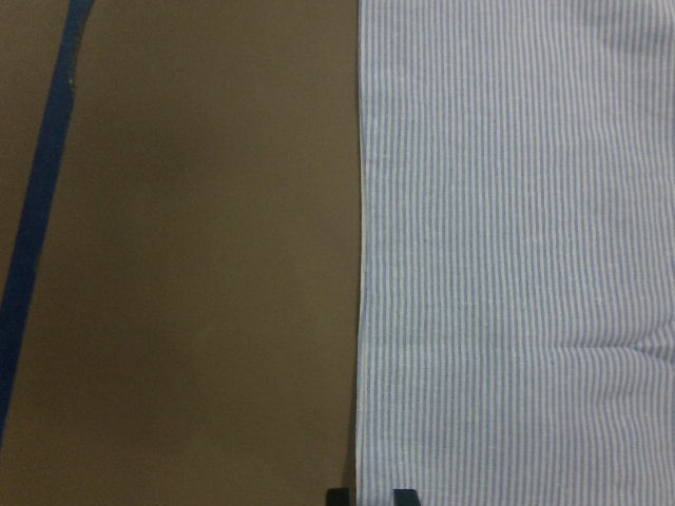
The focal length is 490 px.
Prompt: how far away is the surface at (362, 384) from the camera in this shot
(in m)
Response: 0.172 meters.

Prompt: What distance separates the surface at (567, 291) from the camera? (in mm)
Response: 181 millimeters.

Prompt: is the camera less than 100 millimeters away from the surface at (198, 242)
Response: No.

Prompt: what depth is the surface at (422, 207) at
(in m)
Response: 0.184 meters.

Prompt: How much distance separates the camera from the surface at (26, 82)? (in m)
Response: 0.185 meters.

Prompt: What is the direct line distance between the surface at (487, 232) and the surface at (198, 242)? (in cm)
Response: 10.7 centimeters.

